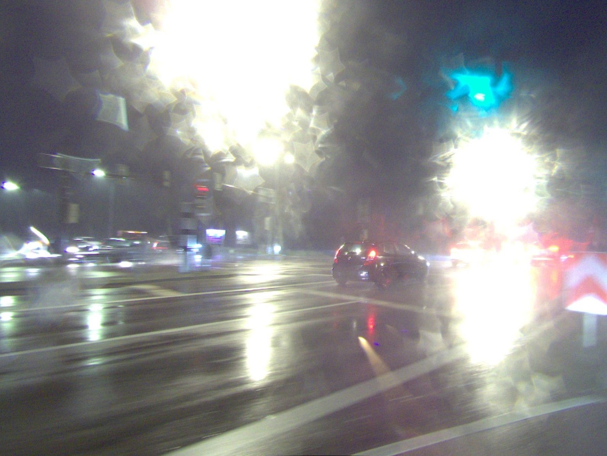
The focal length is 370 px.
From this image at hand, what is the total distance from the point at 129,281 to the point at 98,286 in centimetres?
106

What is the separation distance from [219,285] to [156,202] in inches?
2057

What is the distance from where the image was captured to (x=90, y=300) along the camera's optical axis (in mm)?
8291

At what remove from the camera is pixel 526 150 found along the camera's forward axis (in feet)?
16.7

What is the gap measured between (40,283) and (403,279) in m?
10.6

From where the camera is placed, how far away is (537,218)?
5.08m

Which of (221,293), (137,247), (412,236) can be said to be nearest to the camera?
(221,293)

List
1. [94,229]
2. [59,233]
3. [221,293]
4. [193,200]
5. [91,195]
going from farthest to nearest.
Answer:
[94,229], [91,195], [59,233], [193,200], [221,293]

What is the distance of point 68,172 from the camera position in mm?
23502

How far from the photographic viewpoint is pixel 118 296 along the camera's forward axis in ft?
28.8

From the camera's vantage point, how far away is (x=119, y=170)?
2630 centimetres

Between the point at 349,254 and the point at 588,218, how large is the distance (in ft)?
111

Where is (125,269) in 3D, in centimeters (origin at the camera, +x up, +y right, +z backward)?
(-168, -746, -1615)

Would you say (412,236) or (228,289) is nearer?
(228,289)

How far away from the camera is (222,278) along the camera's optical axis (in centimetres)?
1286

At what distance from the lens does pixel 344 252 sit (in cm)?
1071

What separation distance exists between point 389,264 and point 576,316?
5620 mm

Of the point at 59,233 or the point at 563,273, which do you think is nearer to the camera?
the point at 563,273

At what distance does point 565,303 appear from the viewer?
4864 mm

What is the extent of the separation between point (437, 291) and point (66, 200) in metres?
22.7

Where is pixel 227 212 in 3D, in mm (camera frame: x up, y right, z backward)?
(2052, -10292, -51484)

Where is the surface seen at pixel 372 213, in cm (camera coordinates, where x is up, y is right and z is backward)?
(40, 205, -1093)

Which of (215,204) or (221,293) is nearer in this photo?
(221,293)
